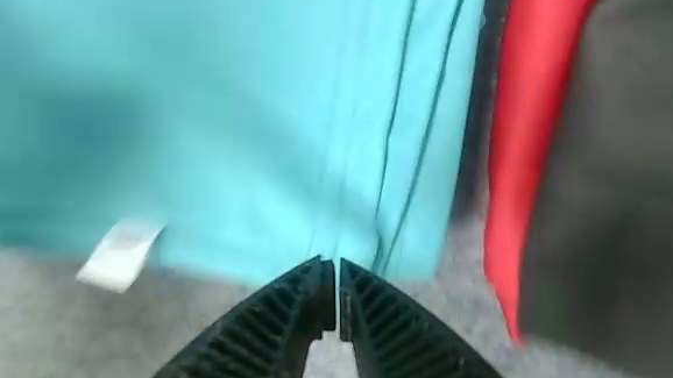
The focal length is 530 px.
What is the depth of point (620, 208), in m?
0.128
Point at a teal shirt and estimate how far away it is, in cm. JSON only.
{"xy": [257, 93], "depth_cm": 15.7}
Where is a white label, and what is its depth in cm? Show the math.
Location: (114, 265)
Edge pixels: (102, 239), (142, 268)
Size in pixels = √((142 − 102)² + (268 − 239)²) = 49 px
True size ≈ 1.6 cm
Distance = focal length × true size / size in pixels = 530 × 1.6 / 49 = 17.3 cm
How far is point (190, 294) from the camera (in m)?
0.188
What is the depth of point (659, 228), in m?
0.128
